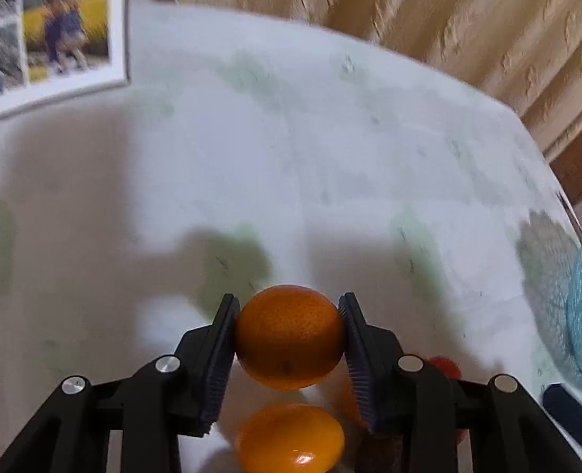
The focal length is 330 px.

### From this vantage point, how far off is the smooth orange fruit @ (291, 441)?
Approx. 10.5 cm

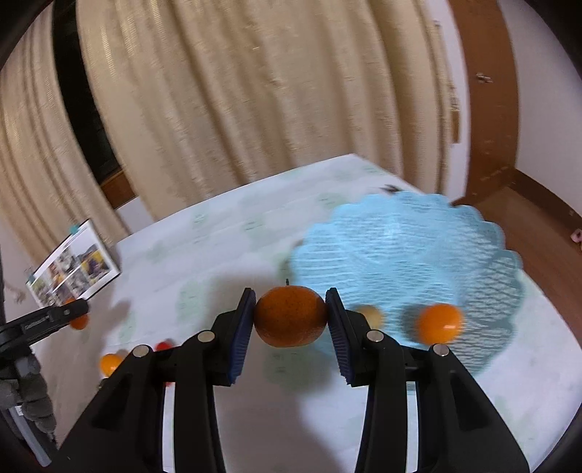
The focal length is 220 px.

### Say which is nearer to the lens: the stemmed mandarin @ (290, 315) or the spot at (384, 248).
The stemmed mandarin @ (290, 315)

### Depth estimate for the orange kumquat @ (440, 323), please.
Approx. 13.8 cm

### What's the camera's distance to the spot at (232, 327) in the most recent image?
Approx. 8.3 cm

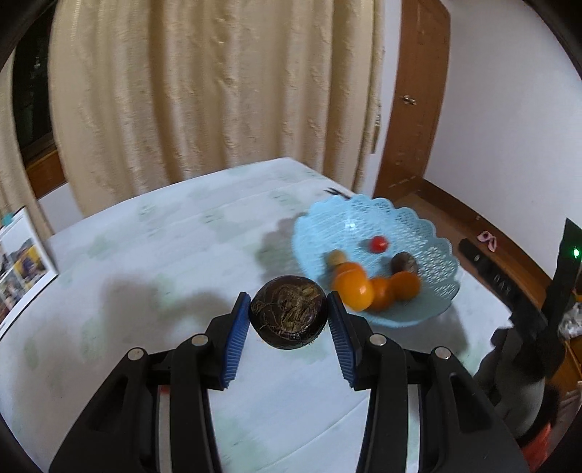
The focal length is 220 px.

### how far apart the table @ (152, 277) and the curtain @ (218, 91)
Approx. 52.7 cm

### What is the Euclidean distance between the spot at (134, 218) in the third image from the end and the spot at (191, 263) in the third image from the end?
Approx. 4.1 cm

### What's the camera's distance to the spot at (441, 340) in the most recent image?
Approx. 20.3 cm

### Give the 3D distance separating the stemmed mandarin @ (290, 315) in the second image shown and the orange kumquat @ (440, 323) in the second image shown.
Approx. 12.6 cm

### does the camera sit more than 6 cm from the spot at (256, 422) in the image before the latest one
Yes

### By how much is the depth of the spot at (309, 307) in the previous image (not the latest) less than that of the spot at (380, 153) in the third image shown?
121.3 cm

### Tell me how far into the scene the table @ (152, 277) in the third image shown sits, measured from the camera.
Approx. 25.9 cm

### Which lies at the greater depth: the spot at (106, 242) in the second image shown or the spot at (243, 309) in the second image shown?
The spot at (106, 242) in the second image shown

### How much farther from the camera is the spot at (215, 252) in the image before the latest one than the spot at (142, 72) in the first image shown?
12.4 cm

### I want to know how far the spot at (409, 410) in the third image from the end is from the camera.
Approx. 6.5 cm

